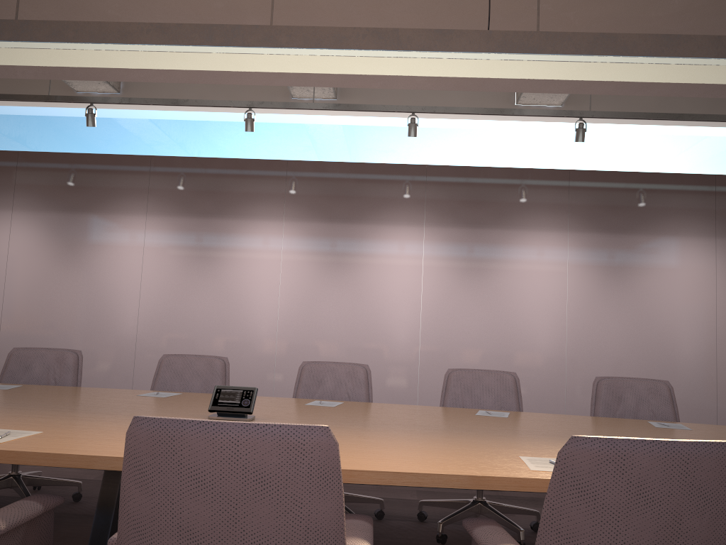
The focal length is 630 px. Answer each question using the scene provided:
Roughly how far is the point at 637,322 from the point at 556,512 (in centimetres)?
578

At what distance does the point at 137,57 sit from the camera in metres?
2.97

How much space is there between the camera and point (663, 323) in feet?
21.9

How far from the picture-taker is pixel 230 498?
1.37 m

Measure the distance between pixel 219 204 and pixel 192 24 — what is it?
4229mm

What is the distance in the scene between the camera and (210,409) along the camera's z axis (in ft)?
9.05

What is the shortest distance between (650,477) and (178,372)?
11.1 ft

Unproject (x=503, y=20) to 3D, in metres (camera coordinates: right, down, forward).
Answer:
(0.86, -1.54, 3.85)

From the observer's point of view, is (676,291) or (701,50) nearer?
(701,50)

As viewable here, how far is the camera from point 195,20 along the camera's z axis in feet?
13.2

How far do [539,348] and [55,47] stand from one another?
5357mm

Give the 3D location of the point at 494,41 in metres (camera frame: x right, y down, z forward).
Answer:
(0.59, -1.03, 2.82)

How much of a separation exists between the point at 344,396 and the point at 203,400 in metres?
1.03

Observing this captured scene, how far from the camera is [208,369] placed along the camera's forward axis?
4.22 meters

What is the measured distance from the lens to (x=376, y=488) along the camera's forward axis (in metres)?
4.72

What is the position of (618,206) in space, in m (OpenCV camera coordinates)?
(2.77, -0.71, 6.81)

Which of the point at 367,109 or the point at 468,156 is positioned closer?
the point at 367,109

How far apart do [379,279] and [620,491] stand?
5481mm

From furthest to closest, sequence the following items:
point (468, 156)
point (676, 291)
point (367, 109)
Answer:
point (468, 156), point (676, 291), point (367, 109)

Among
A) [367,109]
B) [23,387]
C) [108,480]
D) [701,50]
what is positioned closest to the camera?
[108,480]

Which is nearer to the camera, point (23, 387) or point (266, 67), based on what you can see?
point (266, 67)

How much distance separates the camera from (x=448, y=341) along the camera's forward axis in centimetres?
676

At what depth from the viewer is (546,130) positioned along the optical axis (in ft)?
23.8
